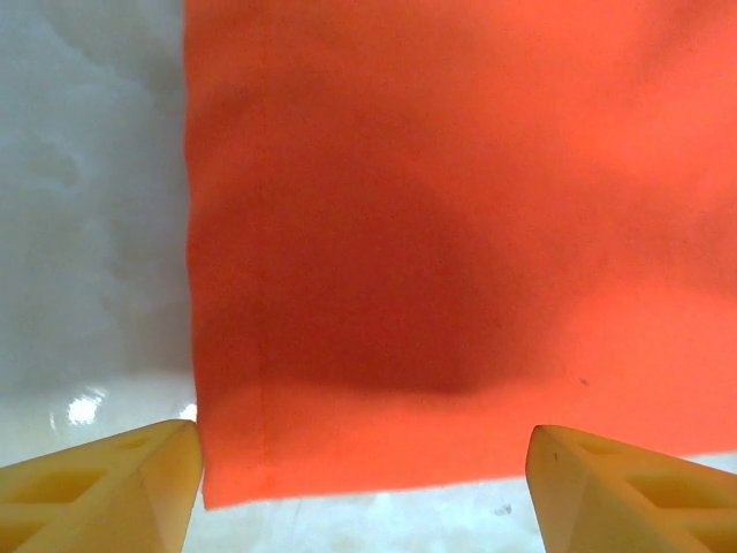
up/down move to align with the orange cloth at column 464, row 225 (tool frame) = up by 33 millimetres
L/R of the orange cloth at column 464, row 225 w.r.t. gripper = right
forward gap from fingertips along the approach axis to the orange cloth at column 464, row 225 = 44 millimetres
